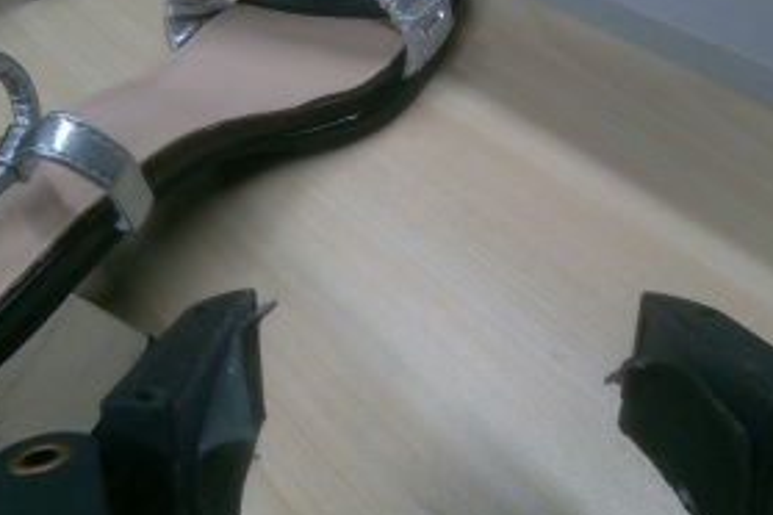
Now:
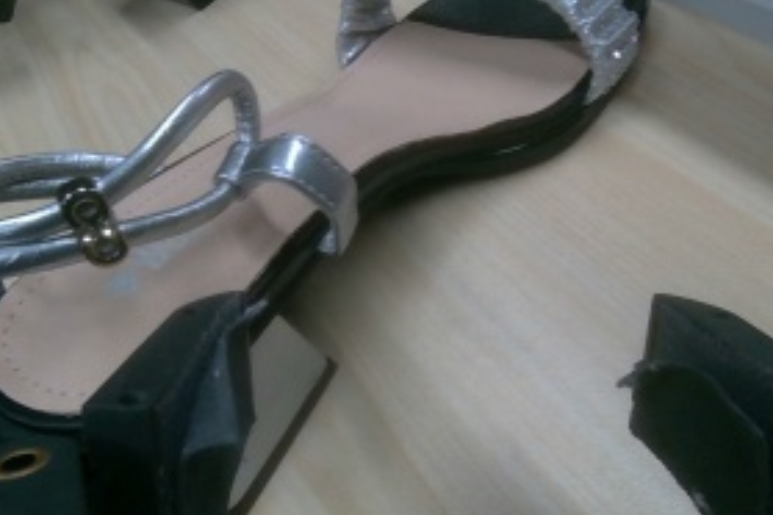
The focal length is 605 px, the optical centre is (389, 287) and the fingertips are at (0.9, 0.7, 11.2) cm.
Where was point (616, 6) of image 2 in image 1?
out of view
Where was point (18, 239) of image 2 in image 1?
out of view
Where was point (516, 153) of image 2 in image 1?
[337, 128]
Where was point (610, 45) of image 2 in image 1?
[418, 21]
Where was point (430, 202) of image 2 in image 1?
[260, 178]
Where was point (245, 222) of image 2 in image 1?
[36, 205]
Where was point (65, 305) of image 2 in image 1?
out of view
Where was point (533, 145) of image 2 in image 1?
[356, 120]
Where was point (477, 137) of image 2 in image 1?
[297, 113]
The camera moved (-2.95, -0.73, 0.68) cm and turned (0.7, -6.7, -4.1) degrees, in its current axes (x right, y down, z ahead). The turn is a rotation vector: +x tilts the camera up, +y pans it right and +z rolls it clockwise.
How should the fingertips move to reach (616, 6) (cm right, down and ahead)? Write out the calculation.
Same point in image 1: out of view, so can't triangulate
Depth: about 18.8 cm
Right of the camera = (x - centre x) * depth / focal length = (616 - 389) * 18.8 / 605 = 7.1 cm
Down from the camera = (y - centre y) * depth / focal length = (6 - 287) * 18.8 / 605 = -8.7 cm
From the fingertips = (right, down, depth) - fingertips = (7.1, -8.7, 18.8) - (0.9, 0.7, 11.2) = (6.2, -9.4, 7.6) cm
Between the fingers? no
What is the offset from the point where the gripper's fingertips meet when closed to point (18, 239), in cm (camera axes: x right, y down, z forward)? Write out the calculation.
Same point in image 1: out of view, so can't triangulate
Depth: about 11.2 cm
Right of the camera = (x - centre x) * depth / focal length = (18 - 389) * 11.2 / 605 = -6.9 cm
Down from the camera = (y - centre y) * depth / focal length = (239 - 287) * 11.2 / 605 = -0.9 cm
From the fingertips = (right, down, depth) - fingertips = (-6.9, -0.9, 11.2) - (0.9, 0.7, 11.2) = (-7.8, -1.6, 0.0) cm
Between the fingers? no
